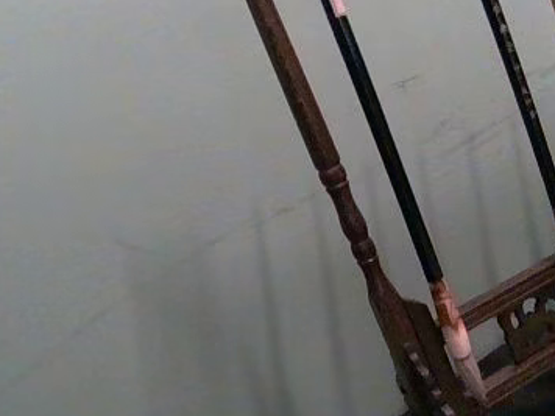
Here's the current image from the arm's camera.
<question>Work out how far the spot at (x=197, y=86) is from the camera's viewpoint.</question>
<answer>0.328 metres.</answer>
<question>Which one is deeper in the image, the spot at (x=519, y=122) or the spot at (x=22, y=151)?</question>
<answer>The spot at (x=519, y=122) is the farther one.</answer>
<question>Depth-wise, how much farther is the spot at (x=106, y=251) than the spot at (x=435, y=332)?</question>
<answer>The spot at (x=106, y=251) is 0.075 metres farther back.</answer>
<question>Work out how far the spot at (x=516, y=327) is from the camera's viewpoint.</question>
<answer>The camera is 0.270 metres from the spot at (x=516, y=327).</answer>
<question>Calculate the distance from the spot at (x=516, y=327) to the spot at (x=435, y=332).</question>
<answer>They're about 0.050 metres apart.</answer>
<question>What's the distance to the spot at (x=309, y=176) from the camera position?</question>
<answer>About 0.344 metres from the camera.</answer>
